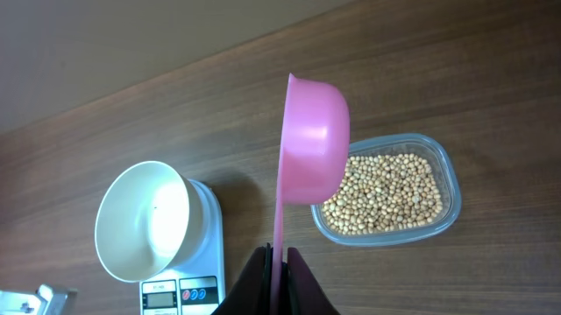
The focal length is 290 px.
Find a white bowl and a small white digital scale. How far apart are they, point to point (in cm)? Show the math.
White bowl: at (149, 222), depth ≈ 46.5 cm
Small white digital scale: at (184, 291), depth ≈ 42.8 cm
Offset in the image plane ≈ 11.9 cm
Depth offset = 46.5 - 42.8 = 3.7 cm
Total distance = √(offset in the image plane² + depth offset²) = √(11.9² + 3.7²) = 12.5 cm
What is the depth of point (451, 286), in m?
0.330
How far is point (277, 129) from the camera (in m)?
0.478
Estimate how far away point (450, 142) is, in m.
0.377
